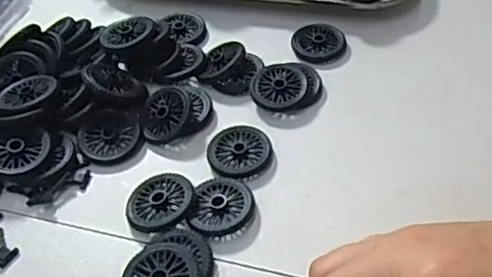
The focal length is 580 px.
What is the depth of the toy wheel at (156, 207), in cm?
32.0
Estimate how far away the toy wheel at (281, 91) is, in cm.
37.7
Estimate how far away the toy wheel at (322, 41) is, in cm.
41.1
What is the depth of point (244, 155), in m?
0.341
